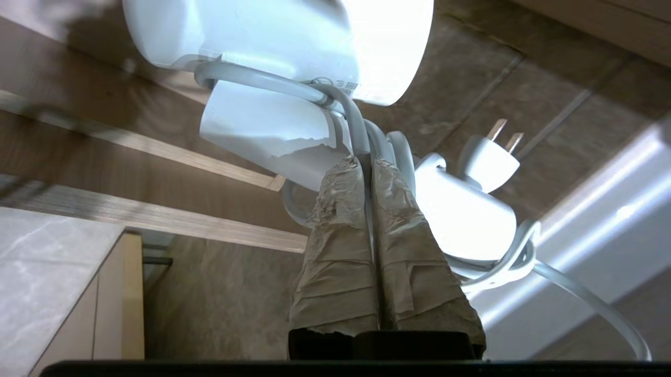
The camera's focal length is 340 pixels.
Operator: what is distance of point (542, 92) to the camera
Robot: About 34.1 cm from the camera.
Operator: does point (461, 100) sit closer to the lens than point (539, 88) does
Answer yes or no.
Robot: No
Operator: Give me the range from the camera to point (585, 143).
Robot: The camera is 30.5 cm from point (585, 143).
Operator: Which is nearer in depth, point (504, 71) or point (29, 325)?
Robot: Point (504, 71) is the nearer one.
